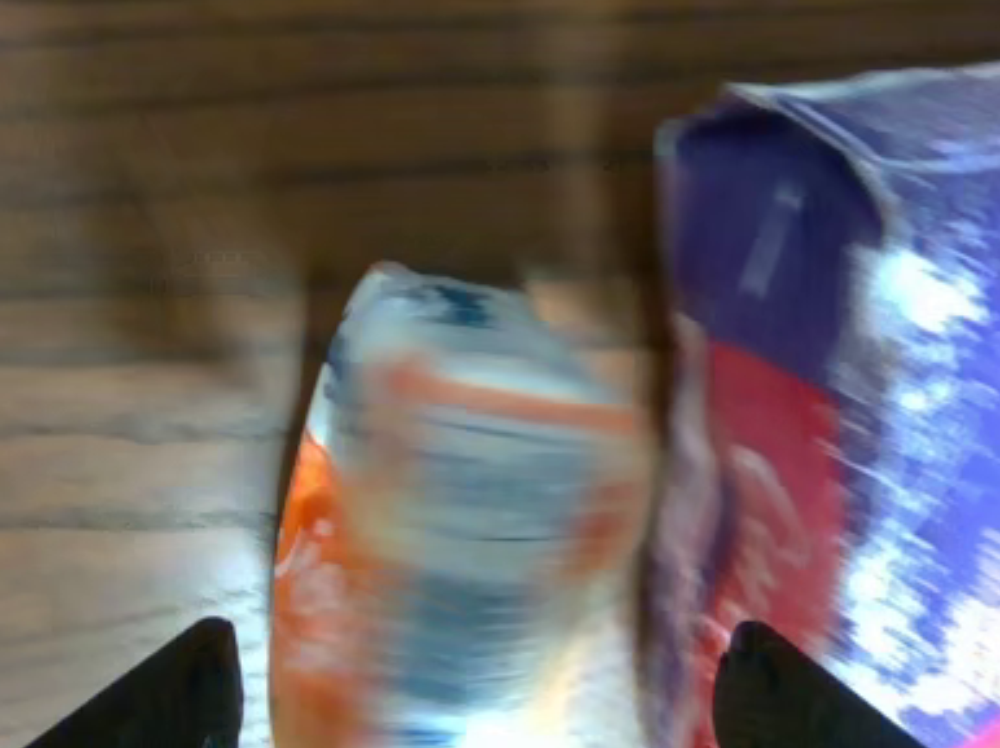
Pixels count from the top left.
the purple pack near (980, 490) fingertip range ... 57 millimetres
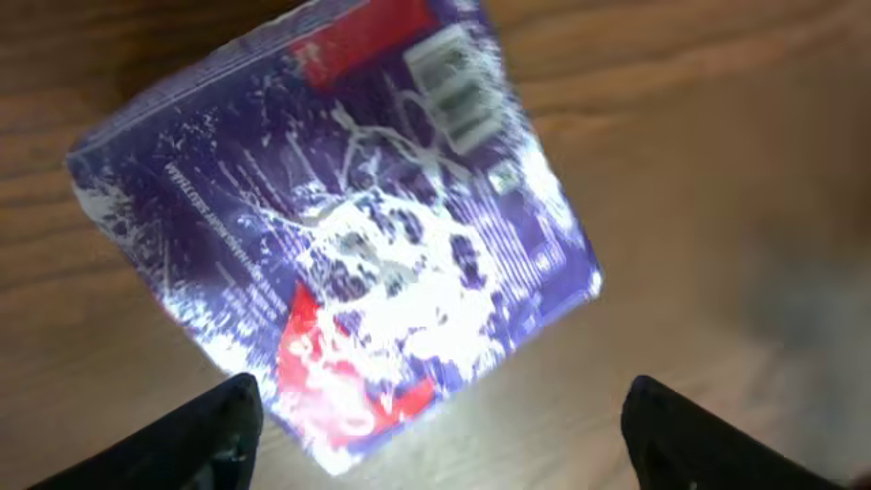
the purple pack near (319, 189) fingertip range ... 59 millimetres
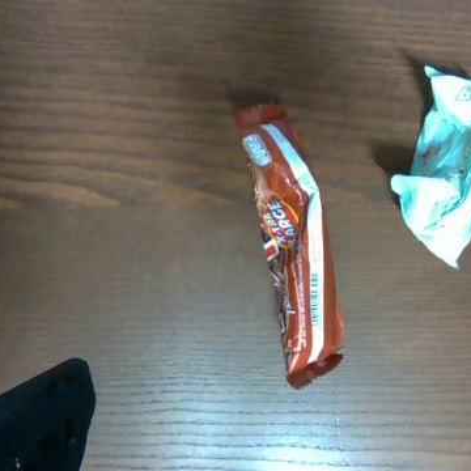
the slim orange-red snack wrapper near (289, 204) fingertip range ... 171 millimetres
